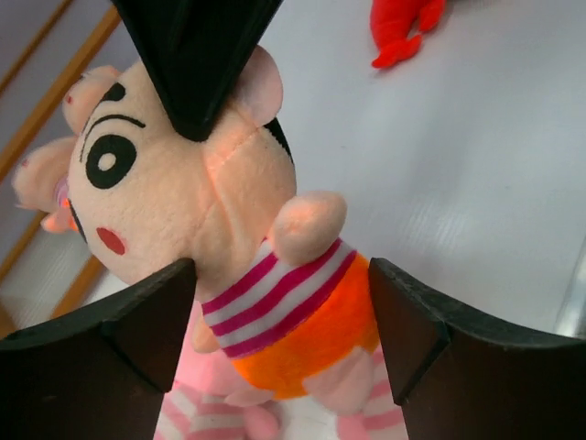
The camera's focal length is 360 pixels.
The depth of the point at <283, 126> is 17.9 in.
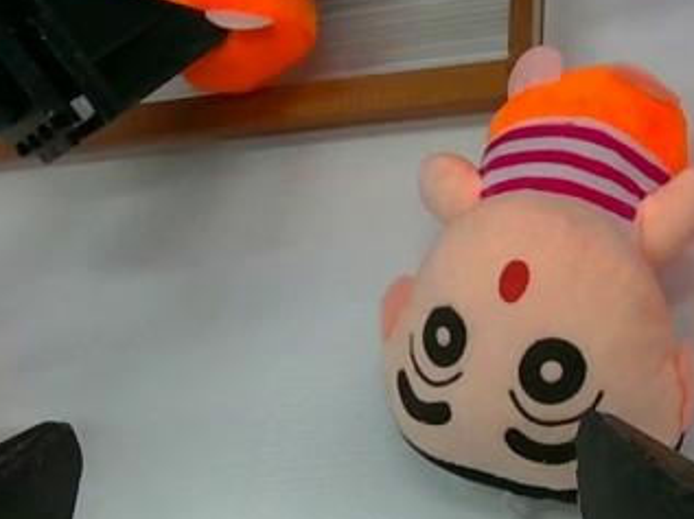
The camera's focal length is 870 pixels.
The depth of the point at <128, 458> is 16.2 in.
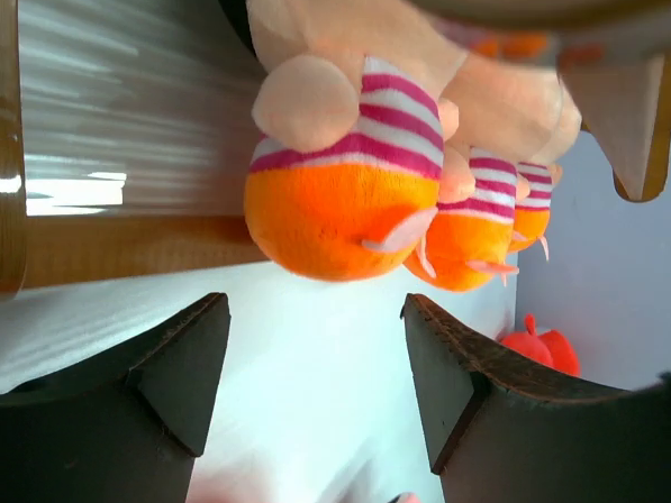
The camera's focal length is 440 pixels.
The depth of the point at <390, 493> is 14.9 in.
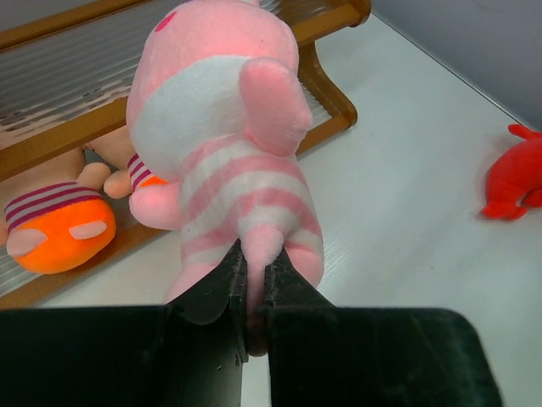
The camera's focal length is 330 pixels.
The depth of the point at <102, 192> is 13.8 in.
